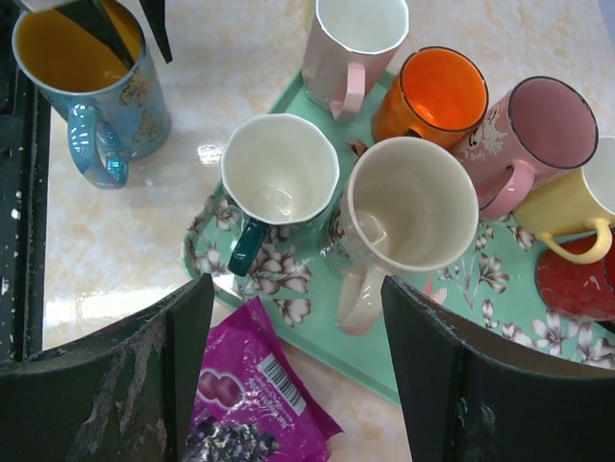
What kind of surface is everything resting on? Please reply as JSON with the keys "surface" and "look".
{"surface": "tabletop or counter", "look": "pale, shiny and marbled"}
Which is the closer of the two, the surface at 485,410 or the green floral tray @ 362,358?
the surface at 485,410
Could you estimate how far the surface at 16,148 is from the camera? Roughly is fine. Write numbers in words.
fourteen inches
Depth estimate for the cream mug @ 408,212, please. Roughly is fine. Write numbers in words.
thirteen inches
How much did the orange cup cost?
Can't tell from the photo.
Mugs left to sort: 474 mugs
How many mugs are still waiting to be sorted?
474 mugs
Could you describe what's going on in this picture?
A group of mugs and cups in white, pink, orange, yellow and red is gathered on and around a green tray with a floral pattern. A blue mug stands apart at the upper left, and a shiny purple packet lies near the bottom. Dark gripper fingers reach in from the lower edge.
